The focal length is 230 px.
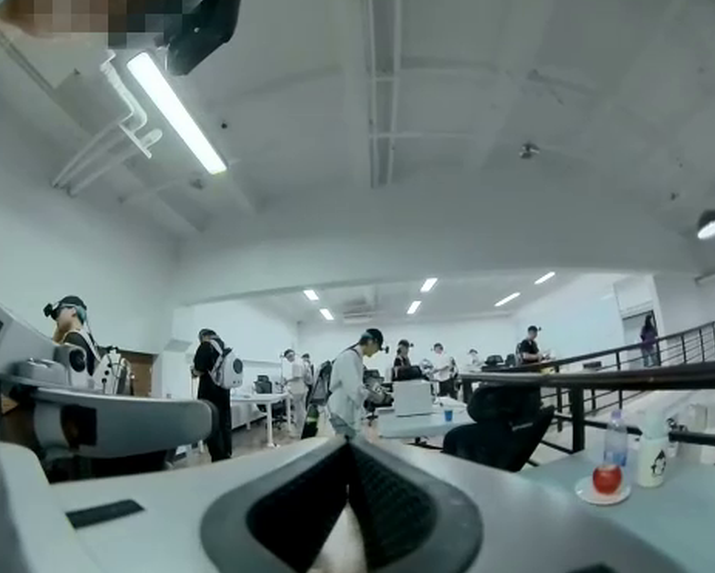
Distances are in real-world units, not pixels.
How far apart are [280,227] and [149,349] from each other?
7.613 ft

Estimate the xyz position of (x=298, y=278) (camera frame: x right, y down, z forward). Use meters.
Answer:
(-0.695, -0.099, 2.724)

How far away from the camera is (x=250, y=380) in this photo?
14.555 feet

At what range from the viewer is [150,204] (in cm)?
237.9

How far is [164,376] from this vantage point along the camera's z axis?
2349 millimetres

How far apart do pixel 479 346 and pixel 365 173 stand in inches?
166.30

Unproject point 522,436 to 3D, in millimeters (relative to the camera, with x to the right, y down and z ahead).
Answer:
(616, 526, 638)

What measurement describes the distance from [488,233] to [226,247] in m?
3.456

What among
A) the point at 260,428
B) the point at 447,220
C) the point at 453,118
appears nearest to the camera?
the point at 453,118

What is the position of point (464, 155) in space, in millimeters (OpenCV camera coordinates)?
(1331, -1692, 2685)

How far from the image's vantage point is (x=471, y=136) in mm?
2402

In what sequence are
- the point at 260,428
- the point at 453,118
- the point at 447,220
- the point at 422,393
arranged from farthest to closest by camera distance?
the point at 260,428 → the point at 447,220 → the point at 453,118 → the point at 422,393

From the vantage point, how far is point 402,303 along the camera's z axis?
4876mm

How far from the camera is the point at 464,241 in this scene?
9.114ft

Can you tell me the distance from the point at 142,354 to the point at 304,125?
10.785 ft

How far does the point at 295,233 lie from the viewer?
2.906 meters

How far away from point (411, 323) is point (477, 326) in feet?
5.053

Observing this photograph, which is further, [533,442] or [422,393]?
[422,393]

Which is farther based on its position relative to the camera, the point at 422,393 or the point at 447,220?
the point at 447,220

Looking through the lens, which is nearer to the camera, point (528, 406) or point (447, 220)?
point (528, 406)

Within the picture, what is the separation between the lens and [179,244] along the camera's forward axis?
3050 millimetres

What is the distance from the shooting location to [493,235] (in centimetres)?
277.9

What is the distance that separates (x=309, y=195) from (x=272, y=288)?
134.5 cm
